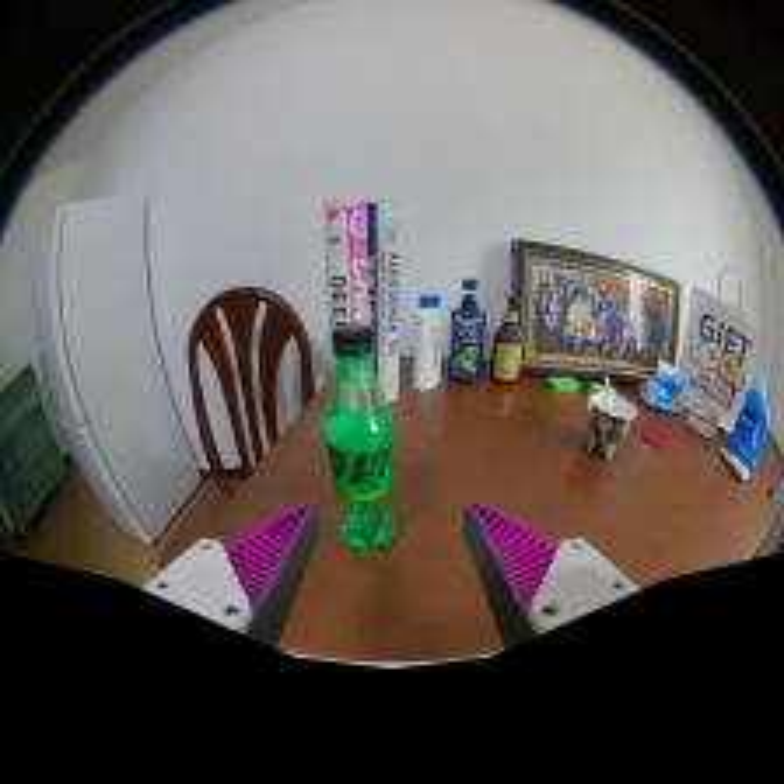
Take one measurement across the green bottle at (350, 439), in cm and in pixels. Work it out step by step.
True size ≈ 5.5 cm
Edge pixels: (325, 443), (391, 434)
Size in pixels = √((391 - 325)² + (443 - 434)²) = 67 px
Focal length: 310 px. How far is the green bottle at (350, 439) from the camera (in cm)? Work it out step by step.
Depth = focal length × true size / size in pixels = 310 × 5.5 / 67 = 25.4 cm
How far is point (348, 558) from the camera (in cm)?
31.1
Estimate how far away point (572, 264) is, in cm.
66.3
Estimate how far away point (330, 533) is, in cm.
34.2
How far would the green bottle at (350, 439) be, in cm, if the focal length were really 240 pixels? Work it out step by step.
Depth = focal length × true size / size in pixels = 240 × 5.5 / 67 = 19.7 cm
